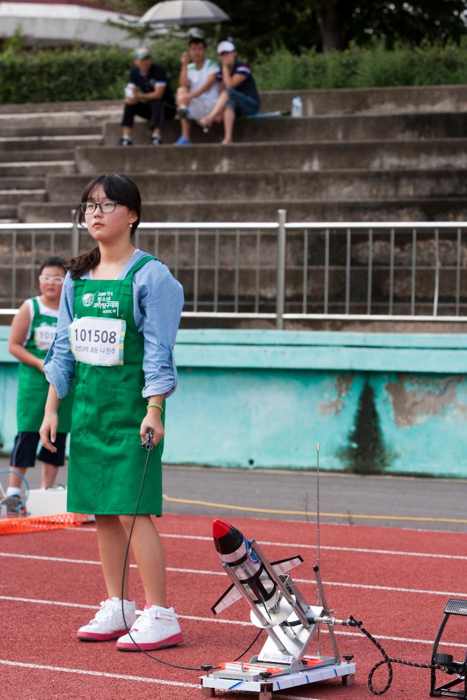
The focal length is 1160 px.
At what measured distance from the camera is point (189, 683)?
4.83m

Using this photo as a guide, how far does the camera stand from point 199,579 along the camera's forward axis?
7100mm

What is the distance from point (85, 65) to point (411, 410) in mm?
15373

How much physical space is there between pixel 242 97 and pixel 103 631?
11884 mm

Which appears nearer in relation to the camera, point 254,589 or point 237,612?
point 254,589

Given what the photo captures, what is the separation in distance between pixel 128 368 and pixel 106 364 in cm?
11

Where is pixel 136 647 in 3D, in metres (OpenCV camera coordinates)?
(-0.45, 1.37, 5.34)

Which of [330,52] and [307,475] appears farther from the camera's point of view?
[330,52]

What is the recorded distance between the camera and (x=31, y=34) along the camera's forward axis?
4648 cm

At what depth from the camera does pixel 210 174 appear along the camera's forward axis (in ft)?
49.5

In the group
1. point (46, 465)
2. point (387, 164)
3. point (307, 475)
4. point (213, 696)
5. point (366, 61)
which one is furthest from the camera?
point (366, 61)

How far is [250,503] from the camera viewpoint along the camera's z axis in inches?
402

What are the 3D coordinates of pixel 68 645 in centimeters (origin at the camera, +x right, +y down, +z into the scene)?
(-78, 140, 546)

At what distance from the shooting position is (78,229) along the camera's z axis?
1272 centimetres

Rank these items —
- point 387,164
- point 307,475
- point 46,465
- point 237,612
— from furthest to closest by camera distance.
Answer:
point 387,164
point 307,475
point 46,465
point 237,612

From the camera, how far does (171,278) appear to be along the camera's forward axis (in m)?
5.50

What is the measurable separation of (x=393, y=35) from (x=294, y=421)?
18.0 metres

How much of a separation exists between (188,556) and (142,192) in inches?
328

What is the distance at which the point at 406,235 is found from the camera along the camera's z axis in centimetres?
1170

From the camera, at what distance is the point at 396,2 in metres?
26.2

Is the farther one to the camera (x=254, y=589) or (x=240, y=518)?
(x=240, y=518)

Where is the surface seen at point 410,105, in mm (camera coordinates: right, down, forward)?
(2618, -3617, 17139)

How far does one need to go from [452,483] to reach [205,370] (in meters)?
2.87
